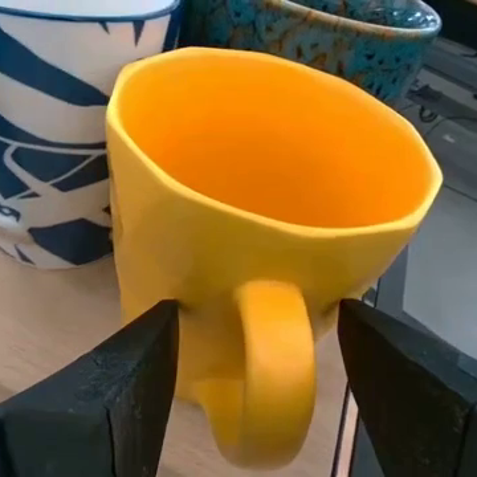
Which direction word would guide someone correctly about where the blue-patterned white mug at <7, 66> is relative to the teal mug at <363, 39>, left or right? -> left
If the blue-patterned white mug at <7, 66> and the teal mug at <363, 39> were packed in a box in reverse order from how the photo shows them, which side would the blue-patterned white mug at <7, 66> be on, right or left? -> right
